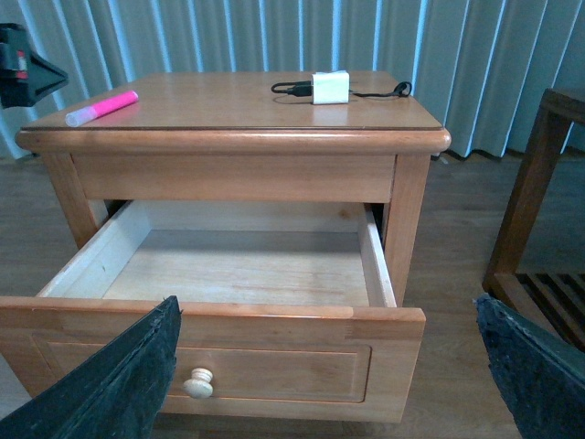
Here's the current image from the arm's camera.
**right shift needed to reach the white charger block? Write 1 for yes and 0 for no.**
1

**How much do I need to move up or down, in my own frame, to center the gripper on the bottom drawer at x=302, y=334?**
down by 150 millimetres

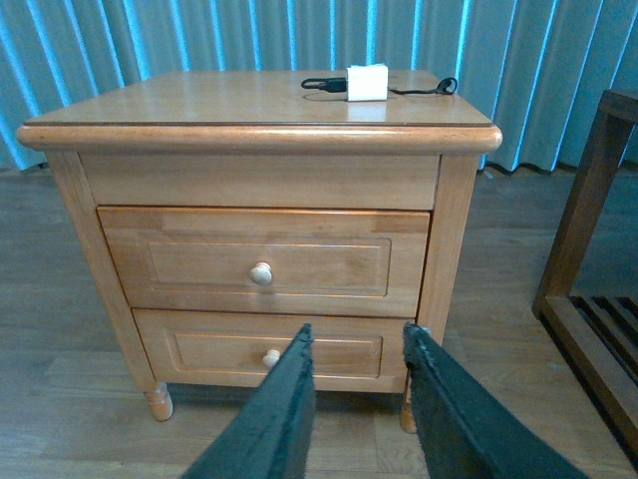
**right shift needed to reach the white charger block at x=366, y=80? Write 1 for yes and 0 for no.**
1

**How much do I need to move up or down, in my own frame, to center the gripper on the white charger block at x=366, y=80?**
up by 6 millimetres

